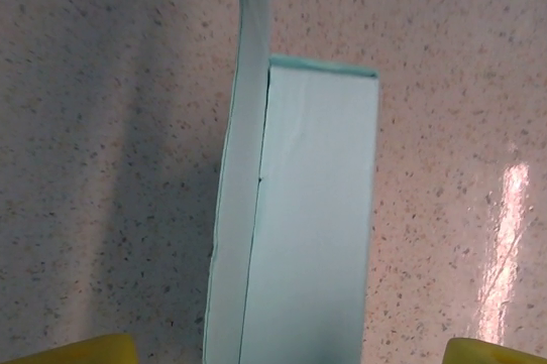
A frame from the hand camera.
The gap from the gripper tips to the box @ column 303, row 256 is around 1.6 inches.
